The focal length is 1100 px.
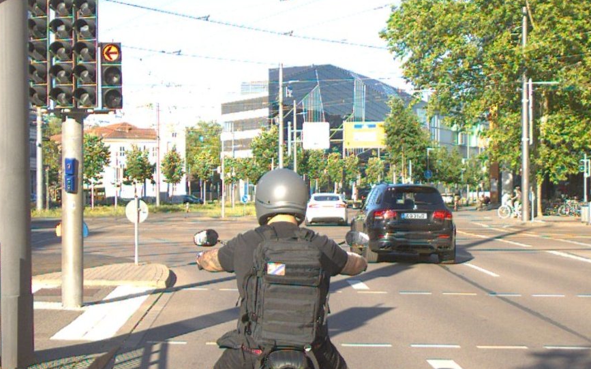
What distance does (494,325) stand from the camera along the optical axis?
12765mm

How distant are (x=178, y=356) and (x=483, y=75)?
188ft

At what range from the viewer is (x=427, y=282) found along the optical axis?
1892 cm

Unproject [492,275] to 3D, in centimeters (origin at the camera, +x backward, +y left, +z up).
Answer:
(-2041, -364, -160)

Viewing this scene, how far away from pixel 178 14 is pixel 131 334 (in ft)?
51.6

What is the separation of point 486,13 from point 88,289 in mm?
51371

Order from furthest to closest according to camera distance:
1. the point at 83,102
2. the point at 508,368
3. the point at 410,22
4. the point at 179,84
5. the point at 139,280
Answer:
the point at 410,22, the point at 179,84, the point at 139,280, the point at 83,102, the point at 508,368

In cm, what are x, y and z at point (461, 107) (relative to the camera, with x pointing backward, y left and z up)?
(-7012, -1056, 464)

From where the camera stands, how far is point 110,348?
33.7ft

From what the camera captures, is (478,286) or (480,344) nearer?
(480,344)

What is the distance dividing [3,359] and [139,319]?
4569 mm

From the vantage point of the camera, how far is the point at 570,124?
62733mm

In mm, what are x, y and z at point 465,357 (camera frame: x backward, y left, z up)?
(-10267, -1576, -1540)

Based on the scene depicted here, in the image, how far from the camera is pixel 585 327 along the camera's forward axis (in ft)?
42.4

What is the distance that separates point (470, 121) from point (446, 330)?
54.3 m

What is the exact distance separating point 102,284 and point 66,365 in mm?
8398

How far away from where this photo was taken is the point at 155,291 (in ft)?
53.3

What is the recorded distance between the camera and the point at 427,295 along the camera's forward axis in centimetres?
1658

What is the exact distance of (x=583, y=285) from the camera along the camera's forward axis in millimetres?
18685

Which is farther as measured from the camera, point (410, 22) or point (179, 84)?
point (410, 22)

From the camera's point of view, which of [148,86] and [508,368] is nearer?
[508,368]

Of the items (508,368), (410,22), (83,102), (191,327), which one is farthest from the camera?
(410,22)

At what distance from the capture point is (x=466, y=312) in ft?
46.7
